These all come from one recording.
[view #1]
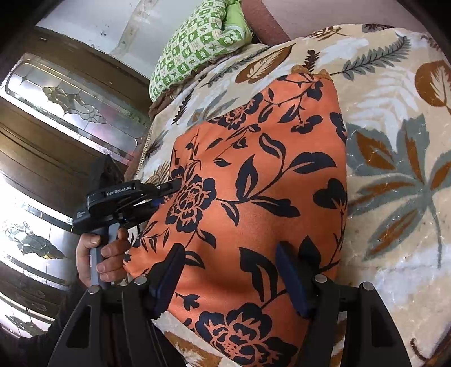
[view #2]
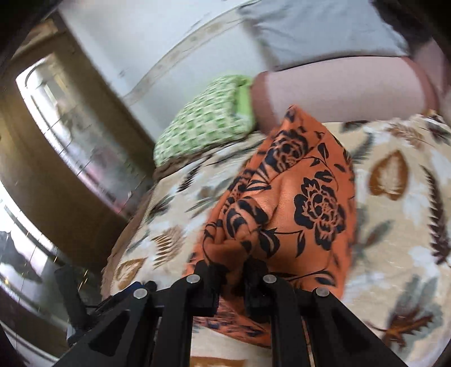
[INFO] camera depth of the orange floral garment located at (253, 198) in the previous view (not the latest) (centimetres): 12.9
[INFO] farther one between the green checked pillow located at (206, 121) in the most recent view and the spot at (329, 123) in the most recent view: green checked pillow located at (206, 121) in the most recent view
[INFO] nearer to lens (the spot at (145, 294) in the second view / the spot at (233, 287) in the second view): spot at (145, 294) in the second view
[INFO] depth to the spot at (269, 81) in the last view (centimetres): 53.0
